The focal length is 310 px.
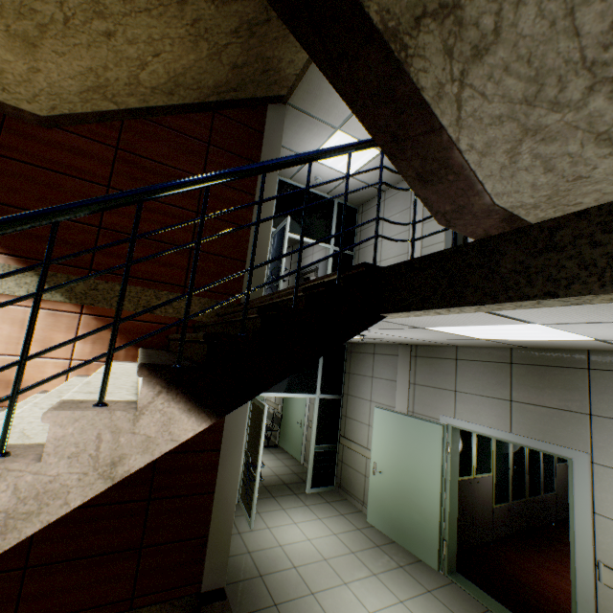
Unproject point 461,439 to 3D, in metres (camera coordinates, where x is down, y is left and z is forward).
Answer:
(2.23, -2.60, 5.15)

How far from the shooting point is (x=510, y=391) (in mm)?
4066

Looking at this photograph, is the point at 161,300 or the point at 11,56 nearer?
the point at 11,56

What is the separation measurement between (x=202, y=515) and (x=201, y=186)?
3959 millimetres

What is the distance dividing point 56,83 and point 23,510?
3616 mm

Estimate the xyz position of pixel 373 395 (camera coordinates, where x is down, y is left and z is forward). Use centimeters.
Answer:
(183, -137, 633)

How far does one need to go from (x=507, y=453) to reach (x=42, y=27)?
828cm

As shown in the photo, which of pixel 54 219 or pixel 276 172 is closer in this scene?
pixel 54 219

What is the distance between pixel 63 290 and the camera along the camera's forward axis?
129 inches

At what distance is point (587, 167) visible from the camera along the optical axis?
0.84 metres

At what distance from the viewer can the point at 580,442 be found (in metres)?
3.36

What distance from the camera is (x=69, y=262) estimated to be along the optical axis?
3352mm

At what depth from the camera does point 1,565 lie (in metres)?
2.90

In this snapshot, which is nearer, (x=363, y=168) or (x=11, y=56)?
(x=11, y=56)

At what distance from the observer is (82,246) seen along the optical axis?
3.42 meters

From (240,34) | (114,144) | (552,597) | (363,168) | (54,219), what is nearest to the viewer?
(54,219)

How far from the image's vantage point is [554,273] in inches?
42.8

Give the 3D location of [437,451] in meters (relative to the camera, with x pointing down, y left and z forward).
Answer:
(2.24, -2.02, 4.74)

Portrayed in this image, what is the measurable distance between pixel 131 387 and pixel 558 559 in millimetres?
7208

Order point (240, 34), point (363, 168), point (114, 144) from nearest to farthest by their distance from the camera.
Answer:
point (240, 34) → point (114, 144) → point (363, 168)

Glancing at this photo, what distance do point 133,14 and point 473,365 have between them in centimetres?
551

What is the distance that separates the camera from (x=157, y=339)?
370 cm

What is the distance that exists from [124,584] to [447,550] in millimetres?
4222
